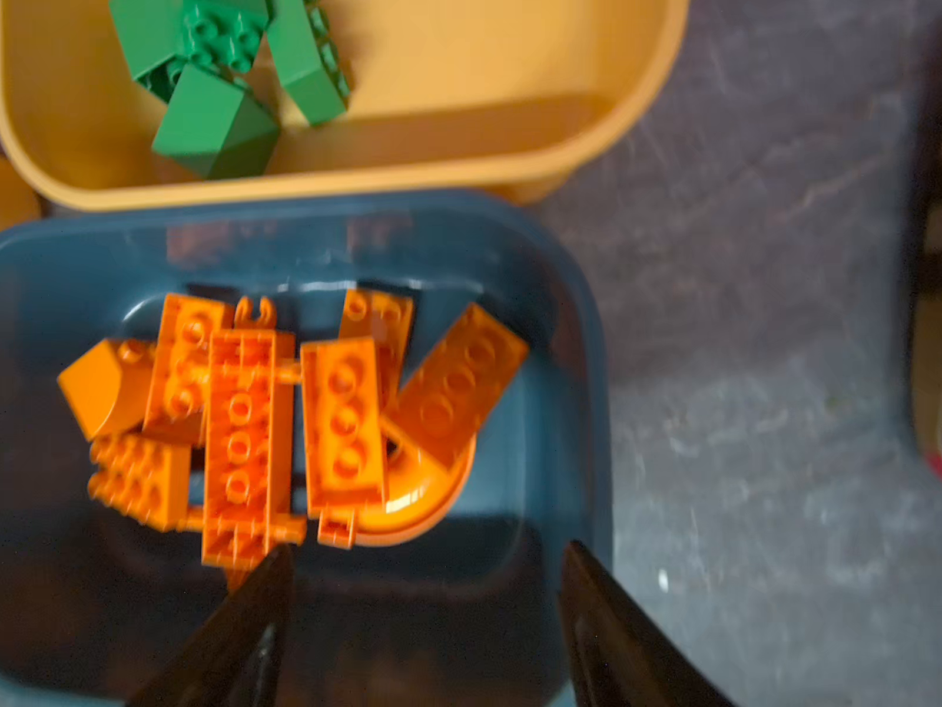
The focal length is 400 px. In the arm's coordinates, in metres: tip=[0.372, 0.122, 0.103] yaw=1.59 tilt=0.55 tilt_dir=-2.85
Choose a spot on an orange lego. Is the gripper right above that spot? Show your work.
Orange lego: at (434, 418)
Going straight down, the gripper lands at: (452, 483)
Error right in the picture ≈ -0.004 m
Error up in the picture ≈ 0.029 m
Picture right, in the arm's axes = (cos(yaw), sin(yaw)) = (cos(1.59), sin(1.59)) = (-0.019, 1.000)
Picture up, in the arm's axes = (-sin(yaw), cos(yaw)) = (-1.000, -0.019)
Move = error right × picture right + error up × picture up = -0.004 × (-0.019, 1.000) + 0.029 × (-1.000, -0.019) = (-0.029, -0.005) m
Target = tip + move = (0.372, 0.122) + (-0.029, -0.005) = (0.343, 0.117) m
Distance to move = √((-0.029)² + (-0.005)²) = 0.029 m
Lined up (within 0.02 m)? 0.029 ≥ 0.02, so no
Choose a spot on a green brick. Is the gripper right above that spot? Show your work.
Green brick: at (218, 131)
Going straight down, the gripper lands at: (452, 483)
Error right in the picture ≈ -0.098 m
Error up in the picture ≈ 0.141 m
Picture right, in the arm's axes = (cos(yaw), sin(yaw)) = (cos(1.59), sin(1.59)) = (-0.019, 1.000)
Picture up, in the arm's axes = (-sin(yaw), cos(yaw)) = (-1.000, -0.019)
Move = error right × picture right + error up × picture up = -0.098 × (-0.019, 1.000) + 0.141 × (-1.000, -0.019) = (-0.139, -0.101) m
Target = tip + move = (0.372, 0.122) + (-0.139, -0.101) = (0.233, 0.021) m
Distance to move = √((-0.139)² + (-0.101)²) = 0.172 m
Lined up (within 0.02 m)? 0.172 ≥ 0.02, so no
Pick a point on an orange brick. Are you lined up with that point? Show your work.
Orange brick: at (139, 482)
Going straight down, the gripper lands at: (452, 483)
Error right in the picture ≈ -0.142 m
Error up in the picture ≈ -0.002 m
Picture right, in the arm's axes = (cos(yaw), sin(yaw)) = (cos(1.59), sin(1.59)) = (-0.019, 1.000)
Picture up, in the arm's axes = (-sin(yaw), cos(yaw)) = (-1.000, -0.019)
Move = error right × picture right + error up × picture up = -0.142 × (-0.019, 1.000) + (-0.002) × (-1.000, -0.019) = (0.005, -0.142) m
Target = tip + move = (0.372, 0.122) + (0.005, -0.142) = (0.377, -0.020) m
Distance to move = √(0.005² + (-0.142)²) = 0.142 m
Lined up (within 0.02 m)? 0.142 ≥ 0.02, so no
